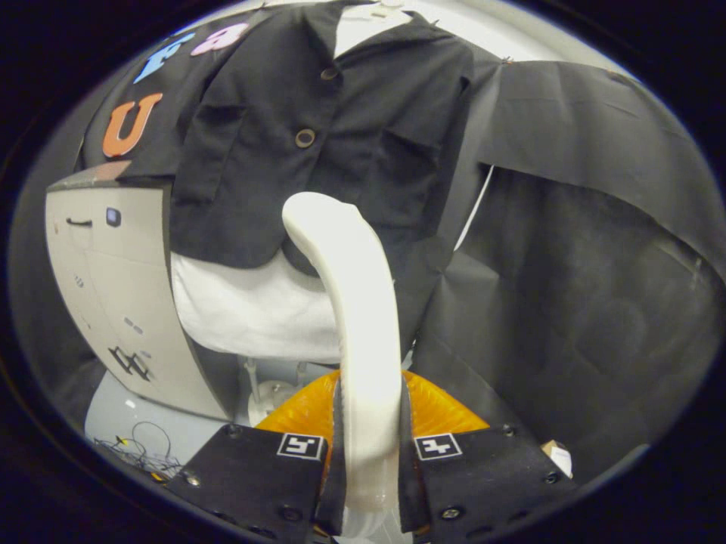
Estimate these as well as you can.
**distance from the surface at (x=549, y=409) to the surface at (x=386, y=383), in cm? Format: JSON**
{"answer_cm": 77.1}

**depth check: the surface at (x=317, y=178) beyond the surface at (x=388, y=368)? Format: JSON**
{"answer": true}

**Say whether the surface at (x=386, y=383) sits closer to the lens than the surface at (x=313, y=152) does. Format: JSON**
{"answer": true}

**Distance, the surface at (x=373, y=350) to the surface at (x=313, y=152), in cm? Format: JSON**
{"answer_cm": 27.5}

**Which object lies further away from the lens, the surface at (x=354, y=120) or the surface at (x=373, y=350)? Format: JSON**
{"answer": "surface at (x=354, y=120)"}

